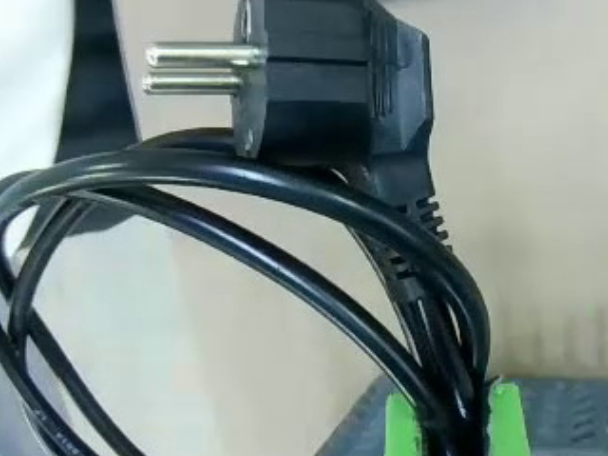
Any idea how far the plug at (320, 65) is from point (2, 126), in millimeters? -> about 291 mm
Is point (246, 200) nearer to the point the photo was taken from than the plug at (320, 65)? -> no
From the camera, how far is point (257, 285), in millimeters? -> about 399 mm
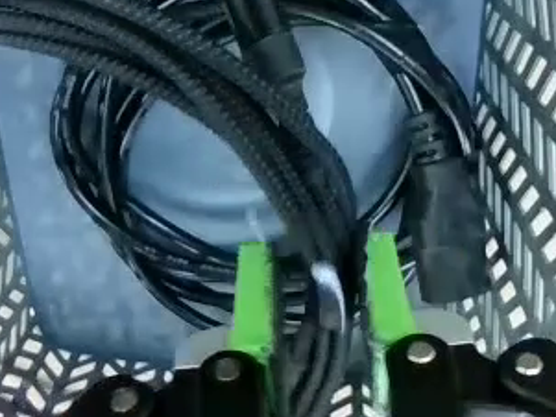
Any idea how far point (523, 34) is from point (102, 213), in millimeters? -> about 173 mm
Is point (209, 113) nearer to the point the photo was taken from than point (462, 264)? -> yes
From the camera, how far is point (523, 34), in millimeters? -> about 191 mm
